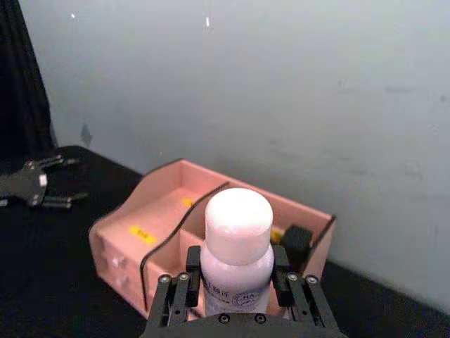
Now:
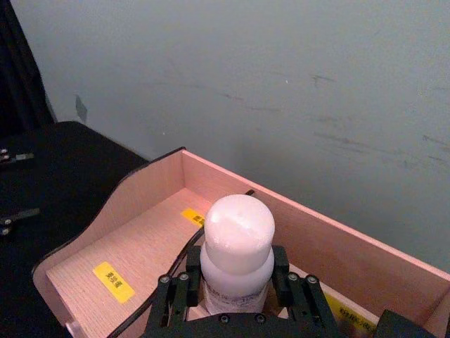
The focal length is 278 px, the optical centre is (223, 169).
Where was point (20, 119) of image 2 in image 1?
[26, 143]
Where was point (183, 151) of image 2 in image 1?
[182, 161]
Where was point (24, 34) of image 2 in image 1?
[41, 75]
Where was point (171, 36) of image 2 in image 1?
[173, 86]
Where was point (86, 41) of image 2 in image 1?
[102, 84]
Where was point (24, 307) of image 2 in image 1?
[67, 266]
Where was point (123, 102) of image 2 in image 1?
[128, 130]
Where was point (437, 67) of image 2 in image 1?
[323, 113]
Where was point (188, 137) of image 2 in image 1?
[180, 156]
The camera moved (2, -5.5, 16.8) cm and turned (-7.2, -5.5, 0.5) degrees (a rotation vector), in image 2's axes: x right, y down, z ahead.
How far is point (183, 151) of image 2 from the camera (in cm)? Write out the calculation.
Same point in image 1: (182, 161)
Lens distortion: small
Without the rotation = (182, 161) rotated by (7.2, 5.5, -0.5) degrees = (208, 126)
Shift in x = 208 - 183 = 25 px
Pixels from centre = 208 - 223 = -15 px
Depth = (focal length · move right - pixels from centre · move ahead) / shift = (278 · 2 - (-15) · 16.8) / 25 = (556 - (-252)) / 25 = 808 / 25 = 32.3 cm
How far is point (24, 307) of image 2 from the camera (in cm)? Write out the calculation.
Same point in image 1: (67, 266)
Lens distortion: small
Without the rotation = (67, 266) rotated by (7.2, 5.5, -0.5) degrees = (106, 226)
Shift in x = 106 - 24 = 82 px
Pixels from centre = 106 - 223 = -117 px
Depth = (focal length · move right - pixels from centre · move ahead) / shift = (278 · 2 - (-117) · 16.8) / 82 = (556 - (-1965.6)) / 82 = 2521.6 / 82 = 30.8 cm
